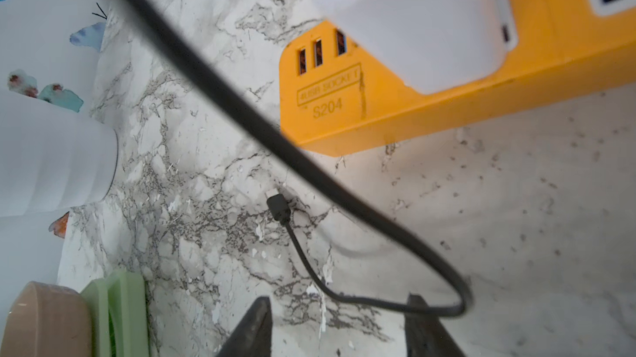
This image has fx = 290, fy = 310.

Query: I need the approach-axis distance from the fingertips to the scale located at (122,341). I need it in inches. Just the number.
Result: 2.9
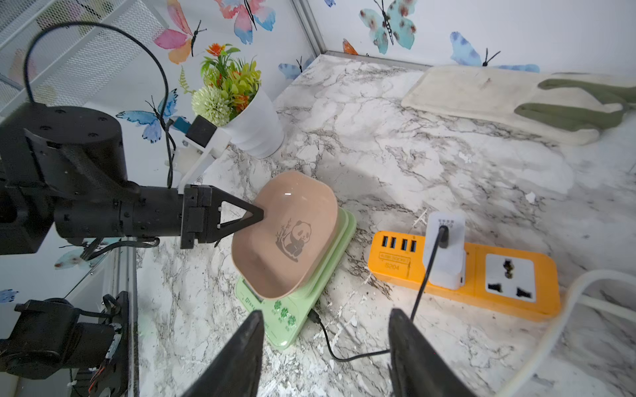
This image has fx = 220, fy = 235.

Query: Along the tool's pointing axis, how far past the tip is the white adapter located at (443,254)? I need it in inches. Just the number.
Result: 3.2
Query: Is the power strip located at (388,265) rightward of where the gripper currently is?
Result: Yes.
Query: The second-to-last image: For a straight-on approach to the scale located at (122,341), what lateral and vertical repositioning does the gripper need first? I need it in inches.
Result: 6.3 left; 5.3 down
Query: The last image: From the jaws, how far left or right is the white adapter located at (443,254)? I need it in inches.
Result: 4.0 right
